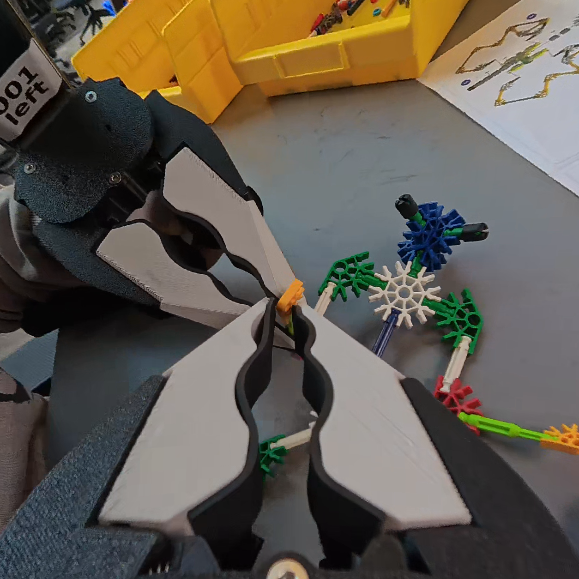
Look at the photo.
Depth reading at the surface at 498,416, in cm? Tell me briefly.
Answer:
About 16.6cm.
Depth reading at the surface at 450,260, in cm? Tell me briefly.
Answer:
About 23.1cm.
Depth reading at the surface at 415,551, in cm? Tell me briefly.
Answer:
About 5.4cm.
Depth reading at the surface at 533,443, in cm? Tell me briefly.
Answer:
About 15.4cm.
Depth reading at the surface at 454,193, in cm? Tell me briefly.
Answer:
About 26.3cm.
